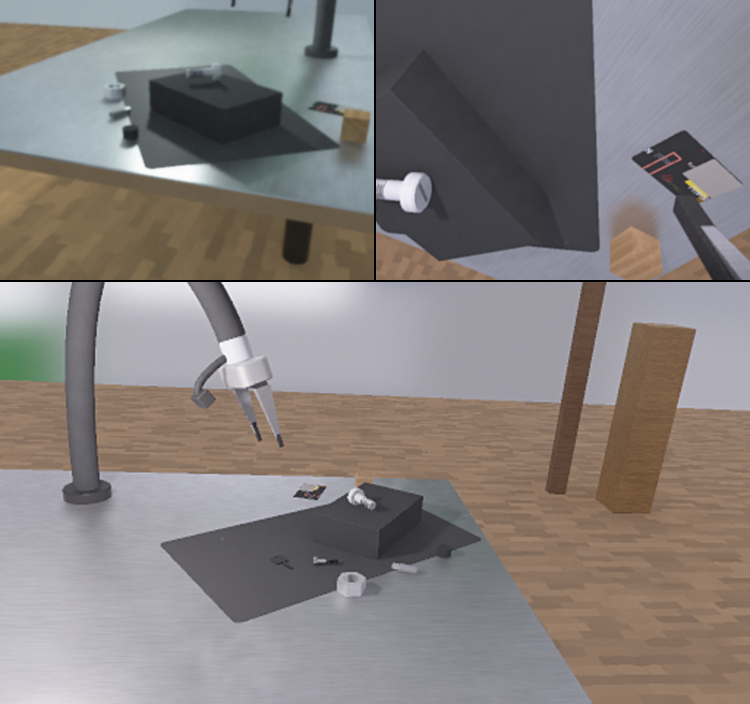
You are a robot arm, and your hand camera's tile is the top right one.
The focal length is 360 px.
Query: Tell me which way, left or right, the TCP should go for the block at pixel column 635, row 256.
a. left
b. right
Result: b
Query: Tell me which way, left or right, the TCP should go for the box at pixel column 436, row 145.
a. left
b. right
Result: a
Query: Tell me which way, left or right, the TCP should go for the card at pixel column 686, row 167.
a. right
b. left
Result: a
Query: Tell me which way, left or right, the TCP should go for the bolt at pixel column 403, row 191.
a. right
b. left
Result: b
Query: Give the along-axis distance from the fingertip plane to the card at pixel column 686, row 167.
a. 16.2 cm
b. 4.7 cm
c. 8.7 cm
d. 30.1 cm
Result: a
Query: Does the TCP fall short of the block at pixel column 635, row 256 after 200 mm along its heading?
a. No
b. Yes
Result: a
